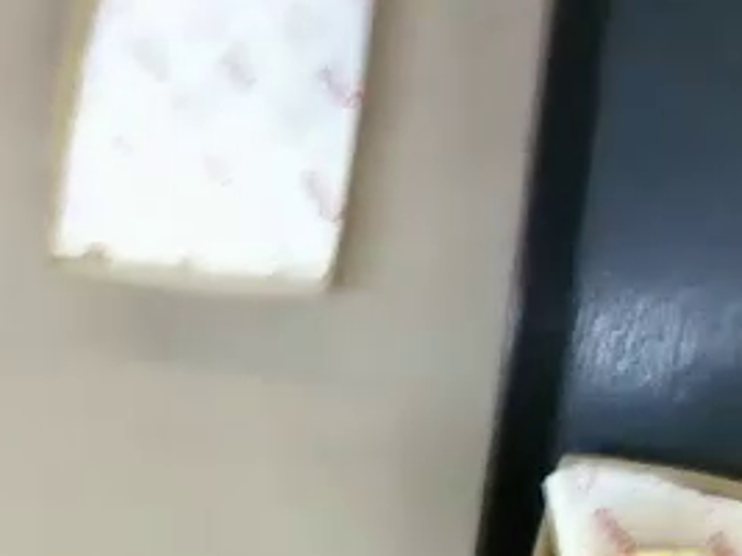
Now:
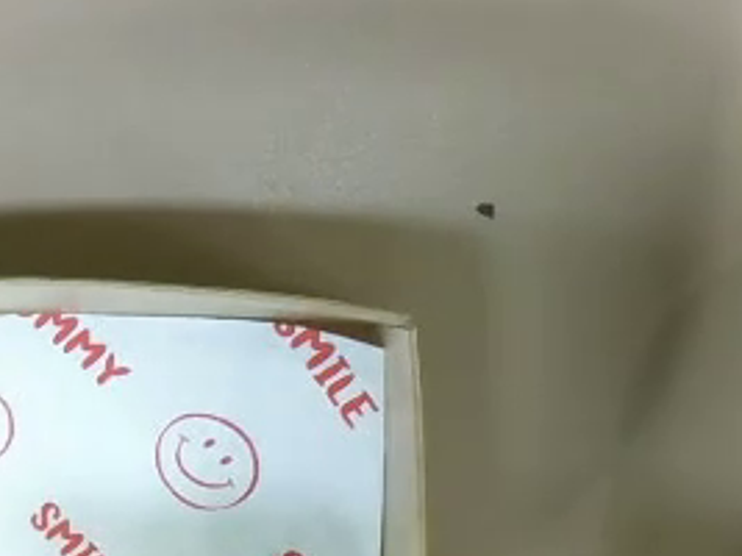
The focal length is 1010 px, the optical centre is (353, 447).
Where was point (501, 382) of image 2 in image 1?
[415, 2]
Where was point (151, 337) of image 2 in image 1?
out of view
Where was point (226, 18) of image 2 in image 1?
out of view
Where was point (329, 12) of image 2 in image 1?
out of view
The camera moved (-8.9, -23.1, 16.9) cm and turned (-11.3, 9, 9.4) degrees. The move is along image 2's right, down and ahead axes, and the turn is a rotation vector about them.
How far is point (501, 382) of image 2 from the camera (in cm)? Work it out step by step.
Match in image 1: (415, 2)
Lens distortion: too large to triangulate
Estimated depth ≈ 15.8 cm
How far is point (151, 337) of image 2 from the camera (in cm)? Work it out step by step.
Match in image 1: out of view, so can't triangulate
Estimated depth ≈ 15.5 cm
